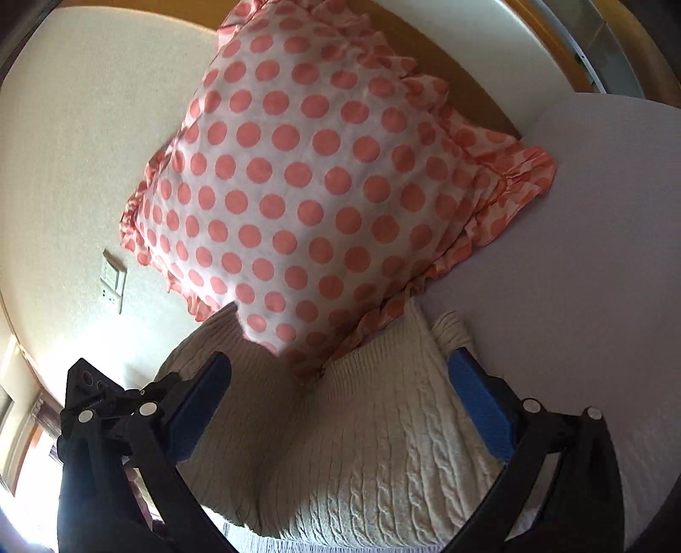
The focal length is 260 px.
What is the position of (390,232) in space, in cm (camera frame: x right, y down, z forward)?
(5.2, -4.6, 26.6)

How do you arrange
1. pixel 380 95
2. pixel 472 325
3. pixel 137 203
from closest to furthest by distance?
1. pixel 472 325
2. pixel 380 95
3. pixel 137 203

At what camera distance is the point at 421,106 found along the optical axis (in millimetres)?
238

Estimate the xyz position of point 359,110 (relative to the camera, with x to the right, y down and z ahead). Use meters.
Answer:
(0.019, -0.166, 0.224)

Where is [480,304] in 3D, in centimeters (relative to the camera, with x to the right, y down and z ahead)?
(11.9, 2.3, 20.0)

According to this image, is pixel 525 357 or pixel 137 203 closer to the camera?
pixel 525 357

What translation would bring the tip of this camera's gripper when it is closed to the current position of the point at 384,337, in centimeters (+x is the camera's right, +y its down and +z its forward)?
(4.9, 3.0, 15.5)

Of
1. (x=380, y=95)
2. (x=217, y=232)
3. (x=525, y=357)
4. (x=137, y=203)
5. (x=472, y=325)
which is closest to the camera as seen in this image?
(x=525, y=357)

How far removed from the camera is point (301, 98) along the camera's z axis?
0.709 ft

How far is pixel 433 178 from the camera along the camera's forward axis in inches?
9.88

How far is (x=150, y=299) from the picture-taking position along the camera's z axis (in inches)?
18.72

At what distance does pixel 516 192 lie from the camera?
0.717 ft

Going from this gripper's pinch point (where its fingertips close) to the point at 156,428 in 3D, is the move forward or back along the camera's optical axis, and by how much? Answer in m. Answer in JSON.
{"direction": "back", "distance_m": 0.074}

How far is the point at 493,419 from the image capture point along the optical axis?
2.71 inches

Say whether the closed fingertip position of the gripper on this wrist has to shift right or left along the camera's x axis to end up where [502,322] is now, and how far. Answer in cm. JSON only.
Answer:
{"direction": "right", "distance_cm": 12.0}

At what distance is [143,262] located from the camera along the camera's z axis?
1.223 ft

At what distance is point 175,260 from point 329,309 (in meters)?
0.225

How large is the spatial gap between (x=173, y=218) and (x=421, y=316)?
32.0cm

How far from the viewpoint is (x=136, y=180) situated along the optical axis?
0.341 metres

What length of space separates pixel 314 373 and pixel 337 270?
17.1 cm

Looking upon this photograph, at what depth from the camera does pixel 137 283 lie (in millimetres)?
455

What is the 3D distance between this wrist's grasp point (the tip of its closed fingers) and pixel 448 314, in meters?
0.118

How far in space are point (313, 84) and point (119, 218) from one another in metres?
0.450

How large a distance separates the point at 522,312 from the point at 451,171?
173 millimetres

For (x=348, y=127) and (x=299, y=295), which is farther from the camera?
(x=299, y=295)

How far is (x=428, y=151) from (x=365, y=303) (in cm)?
18.9
